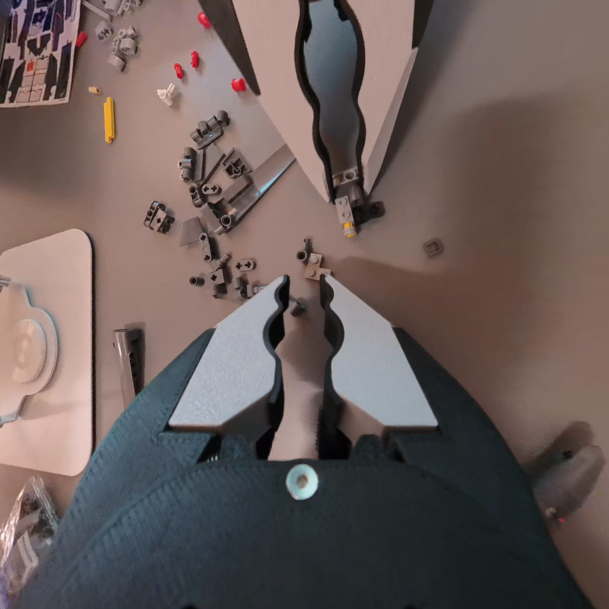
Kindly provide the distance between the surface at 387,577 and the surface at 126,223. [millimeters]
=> ~280 millimeters.
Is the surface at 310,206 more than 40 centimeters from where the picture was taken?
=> No.
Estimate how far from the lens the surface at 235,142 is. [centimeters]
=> ~19.3 centimeters.
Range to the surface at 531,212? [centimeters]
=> ~12.8 centimeters.
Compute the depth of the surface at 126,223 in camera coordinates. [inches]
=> ~9.0 inches.
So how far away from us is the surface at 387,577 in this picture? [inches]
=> ~1.5 inches.
